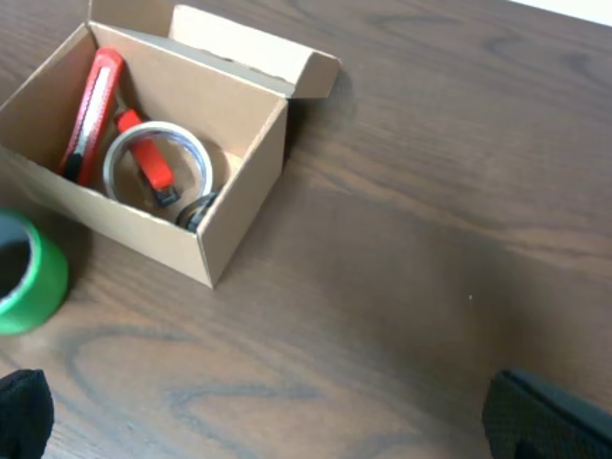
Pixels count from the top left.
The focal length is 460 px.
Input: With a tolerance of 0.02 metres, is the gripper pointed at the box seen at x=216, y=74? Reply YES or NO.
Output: NO
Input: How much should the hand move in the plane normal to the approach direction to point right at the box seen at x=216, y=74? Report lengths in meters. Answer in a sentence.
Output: To line the gripper up with the box seen at x=216, y=74 in its own frame, it should move 0.041 metres to the left and 0.037 metres up.
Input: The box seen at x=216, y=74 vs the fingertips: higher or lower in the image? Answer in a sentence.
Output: The box seen at x=216, y=74 is higher in the image.
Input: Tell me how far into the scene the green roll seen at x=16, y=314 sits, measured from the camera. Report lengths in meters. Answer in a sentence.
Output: The camera depth at the green roll seen at x=16, y=314 is 0.325 metres.
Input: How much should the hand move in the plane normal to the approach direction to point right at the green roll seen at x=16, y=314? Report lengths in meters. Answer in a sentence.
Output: To line the gripper up with the green roll seen at x=16, y=314 in its own frame, it should move 0.178 metres to the left and 0.114 metres down.
